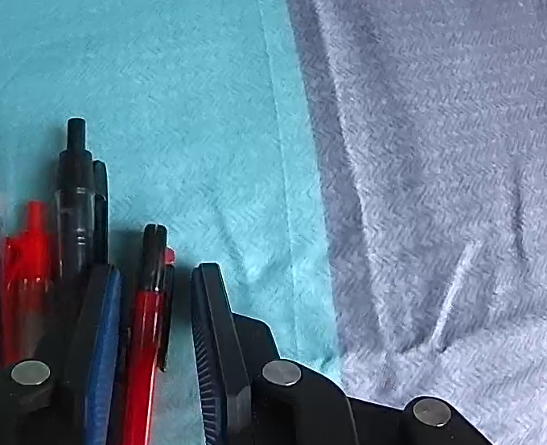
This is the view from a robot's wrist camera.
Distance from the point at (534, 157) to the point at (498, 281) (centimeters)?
about 4.3 centimetres
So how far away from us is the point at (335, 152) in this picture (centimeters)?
about 14.2 centimetres
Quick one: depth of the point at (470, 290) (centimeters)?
about 13.4 centimetres
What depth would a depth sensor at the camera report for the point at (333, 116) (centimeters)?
about 14.5 centimetres
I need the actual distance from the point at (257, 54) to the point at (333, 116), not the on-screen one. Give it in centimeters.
about 3.1 centimetres
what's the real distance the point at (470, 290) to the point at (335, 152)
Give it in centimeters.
about 5.6 centimetres
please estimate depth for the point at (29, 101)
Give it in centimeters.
about 14.1 centimetres
